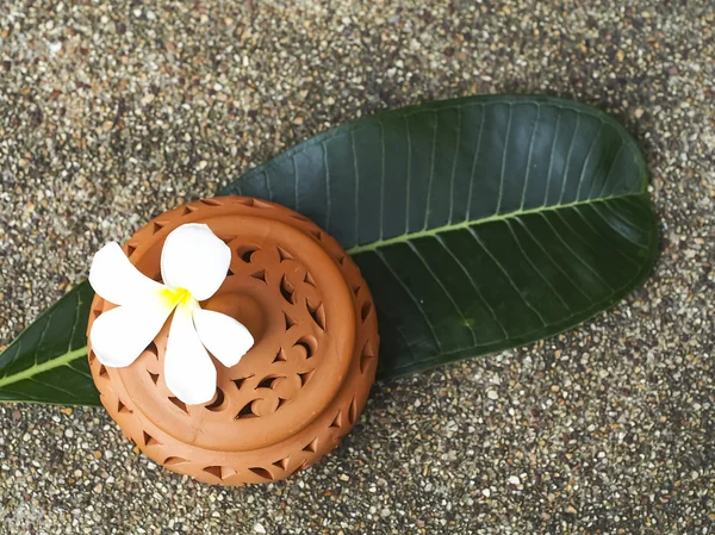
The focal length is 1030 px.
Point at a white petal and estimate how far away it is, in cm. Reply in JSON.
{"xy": [188, 361], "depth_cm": 39.4}
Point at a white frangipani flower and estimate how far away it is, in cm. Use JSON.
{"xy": [159, 300], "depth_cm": 39.9}
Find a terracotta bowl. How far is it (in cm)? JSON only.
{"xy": [283, 356], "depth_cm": 45.1}
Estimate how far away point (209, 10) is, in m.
0.602
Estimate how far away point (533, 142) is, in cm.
56.1
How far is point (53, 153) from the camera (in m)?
0.588
